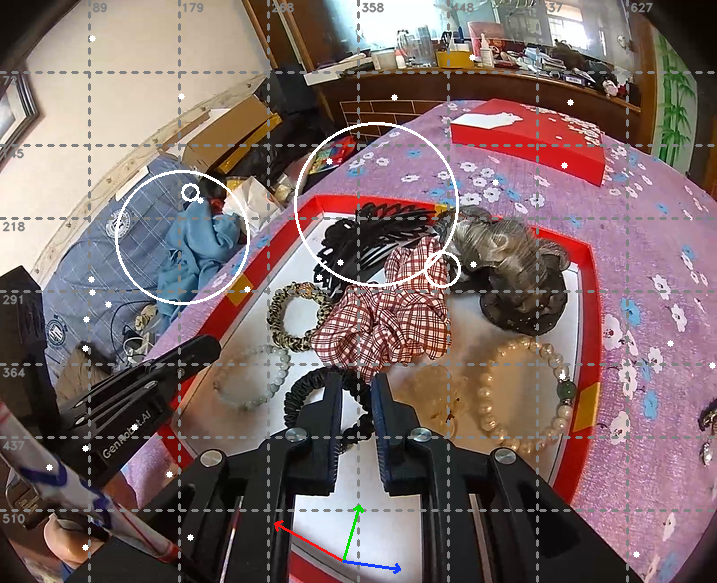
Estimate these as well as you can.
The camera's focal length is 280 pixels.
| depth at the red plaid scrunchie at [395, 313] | 15.0 cm |
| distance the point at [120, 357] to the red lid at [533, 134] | 140.2 cm |
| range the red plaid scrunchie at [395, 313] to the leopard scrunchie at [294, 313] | 9.2 cm |
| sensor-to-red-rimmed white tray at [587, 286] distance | 14.4 cm |
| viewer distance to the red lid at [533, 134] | 25.9 cm |
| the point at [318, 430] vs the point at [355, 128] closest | the point at [318, 430] |
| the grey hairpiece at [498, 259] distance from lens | 11.8 cm |
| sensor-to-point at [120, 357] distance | 81.9 cm |
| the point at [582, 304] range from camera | 14.7 cm |
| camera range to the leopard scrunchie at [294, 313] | 21.1 cm |
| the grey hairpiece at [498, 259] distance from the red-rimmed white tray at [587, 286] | 10.2 cm |
